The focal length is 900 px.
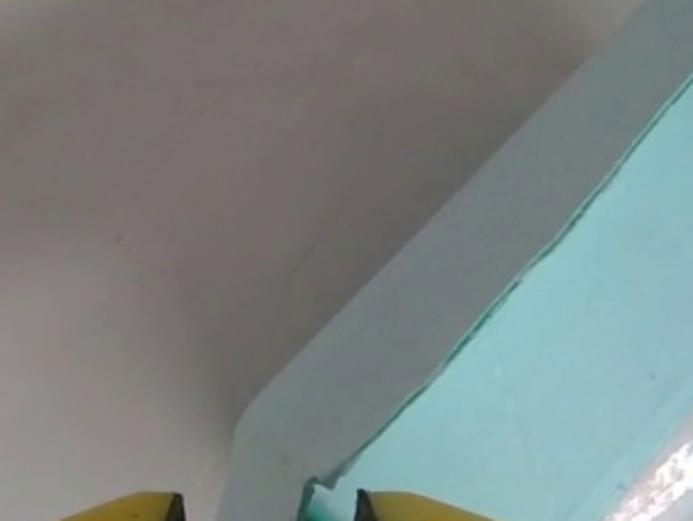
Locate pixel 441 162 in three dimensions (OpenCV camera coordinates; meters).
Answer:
(0.025, -0.027, 0.246)

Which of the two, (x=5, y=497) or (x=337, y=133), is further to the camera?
(x=337, y=133)

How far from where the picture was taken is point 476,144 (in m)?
0.249

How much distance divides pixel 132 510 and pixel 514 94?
195 millimetres

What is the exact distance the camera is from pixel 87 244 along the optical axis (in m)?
0.218

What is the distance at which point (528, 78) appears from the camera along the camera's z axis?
10.04 inches

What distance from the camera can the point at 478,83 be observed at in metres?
0.251

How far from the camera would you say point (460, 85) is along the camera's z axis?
0.249m

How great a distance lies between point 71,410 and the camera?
0.214m

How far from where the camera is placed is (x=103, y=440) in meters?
0.215

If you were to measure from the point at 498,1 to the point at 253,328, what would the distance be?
0.116m

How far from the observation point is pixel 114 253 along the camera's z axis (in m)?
0.220

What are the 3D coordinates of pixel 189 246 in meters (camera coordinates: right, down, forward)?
(-0.040, -0.004, 0.225)

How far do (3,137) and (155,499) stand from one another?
15.3cm

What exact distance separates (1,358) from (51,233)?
3.3 cm

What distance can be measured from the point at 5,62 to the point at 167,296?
72 mm

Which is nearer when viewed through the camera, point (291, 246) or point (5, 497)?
point (5, 497)

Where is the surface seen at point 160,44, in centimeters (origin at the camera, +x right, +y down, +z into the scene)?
(-4.9, -5.6, 22.8)

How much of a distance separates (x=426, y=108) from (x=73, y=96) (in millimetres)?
94

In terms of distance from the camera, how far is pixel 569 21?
0.854ft
